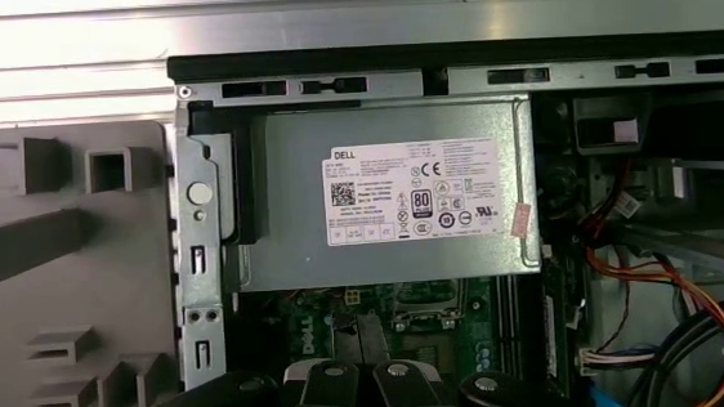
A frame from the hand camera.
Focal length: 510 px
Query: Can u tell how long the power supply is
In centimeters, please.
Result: My estimate is 12.0 centimeters.
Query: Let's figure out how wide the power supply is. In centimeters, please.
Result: Around 7.9 centimeters across.
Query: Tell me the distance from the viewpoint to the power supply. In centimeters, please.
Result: Roughly 22.2 centimeters.
